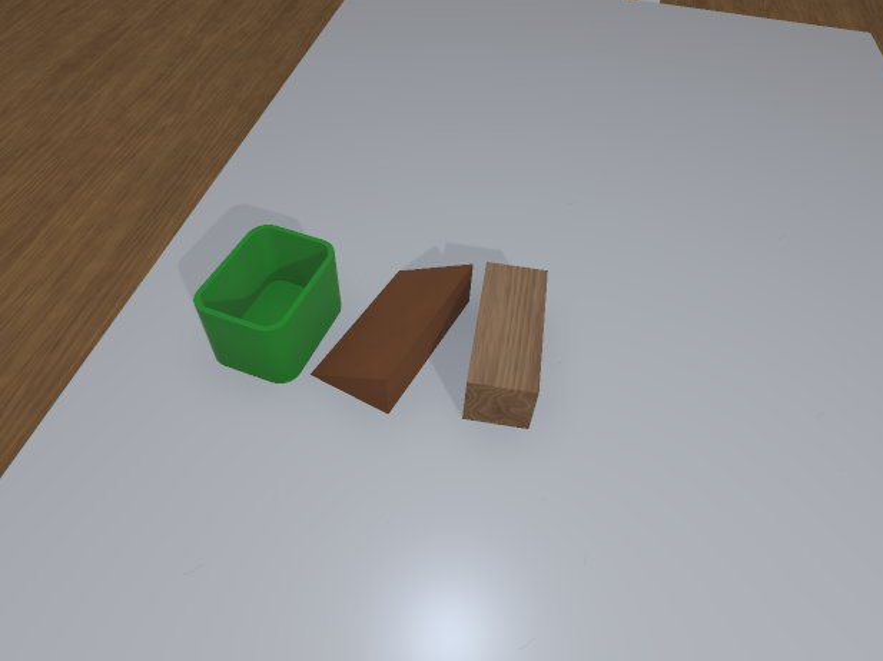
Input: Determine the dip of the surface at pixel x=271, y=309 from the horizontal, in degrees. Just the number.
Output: 0
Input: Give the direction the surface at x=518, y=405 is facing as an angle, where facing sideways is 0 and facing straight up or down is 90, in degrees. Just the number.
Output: 0
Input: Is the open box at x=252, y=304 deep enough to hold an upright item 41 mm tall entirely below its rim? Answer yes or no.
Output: Yes.
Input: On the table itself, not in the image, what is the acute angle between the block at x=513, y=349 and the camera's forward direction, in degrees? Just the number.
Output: 6
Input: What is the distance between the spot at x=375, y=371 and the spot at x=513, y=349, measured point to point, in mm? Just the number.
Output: 98
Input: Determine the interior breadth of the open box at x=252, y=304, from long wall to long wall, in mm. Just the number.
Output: 64
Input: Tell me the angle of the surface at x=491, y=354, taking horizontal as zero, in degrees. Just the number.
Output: 0
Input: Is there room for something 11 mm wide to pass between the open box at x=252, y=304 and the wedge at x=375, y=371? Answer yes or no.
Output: No.
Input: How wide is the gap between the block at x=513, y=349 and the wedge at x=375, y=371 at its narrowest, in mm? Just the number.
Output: 10
